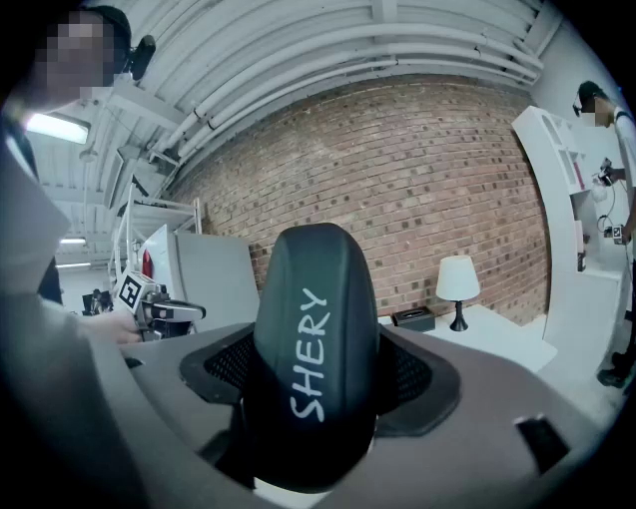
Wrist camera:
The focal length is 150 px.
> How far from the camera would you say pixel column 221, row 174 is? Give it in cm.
115.8 centimeters or so.
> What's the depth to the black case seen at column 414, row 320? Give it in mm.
It's about 673 millimeters away.
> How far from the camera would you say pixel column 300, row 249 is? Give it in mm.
The camera is 97 millimeters from pixel column 300, row 249.
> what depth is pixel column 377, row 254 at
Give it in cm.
Looks like 84.1 centimeters.
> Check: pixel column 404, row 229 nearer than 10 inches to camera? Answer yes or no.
No.
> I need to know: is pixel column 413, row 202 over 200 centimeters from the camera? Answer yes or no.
No.
